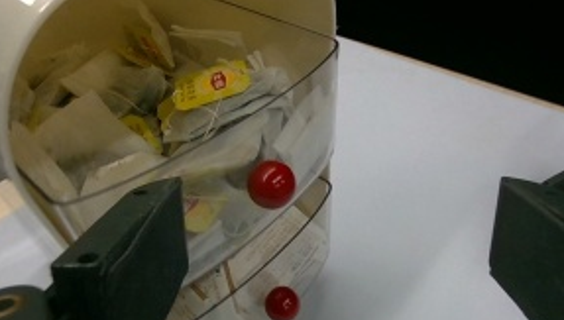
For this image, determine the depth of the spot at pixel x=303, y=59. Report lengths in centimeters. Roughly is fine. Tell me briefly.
Approximately 19 cm.
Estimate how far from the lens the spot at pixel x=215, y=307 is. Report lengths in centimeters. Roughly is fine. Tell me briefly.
About 19 cm.
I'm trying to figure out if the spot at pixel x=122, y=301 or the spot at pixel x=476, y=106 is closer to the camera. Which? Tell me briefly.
The spot at pixel x=122, y=301, I think.
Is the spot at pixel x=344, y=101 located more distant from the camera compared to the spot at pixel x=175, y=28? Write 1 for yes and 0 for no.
1
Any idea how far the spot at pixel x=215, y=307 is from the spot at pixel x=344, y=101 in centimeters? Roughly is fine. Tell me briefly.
That's roughly 30 cm.
